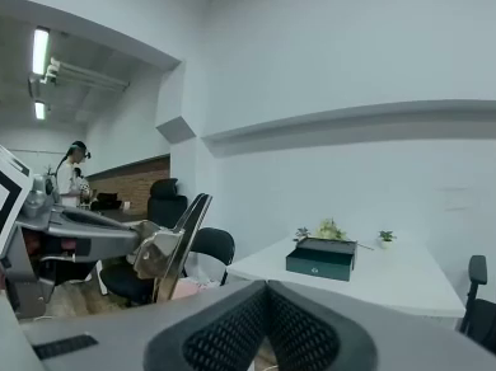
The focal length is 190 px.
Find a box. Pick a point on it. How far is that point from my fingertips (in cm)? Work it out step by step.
Where the fingertips would meet: pixel (259, 280), depth ≈ 10.7 cm
Box: pixel (324, 266), depth ≈ 61.2 cm
Forward = object depth − fingertip depth = 61.2 − 10.7 = 50.5 cm
Right of the fingertips ≈ 18.8 cm
Down from the fingertips ≈ 20.4 cm
Total distance = √(forward² + right² + down²) = √(50.5² + 18.8² + 20.4²) = 57.6 cm
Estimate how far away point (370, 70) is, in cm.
81.6
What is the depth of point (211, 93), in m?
1.396
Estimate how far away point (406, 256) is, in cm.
73.6
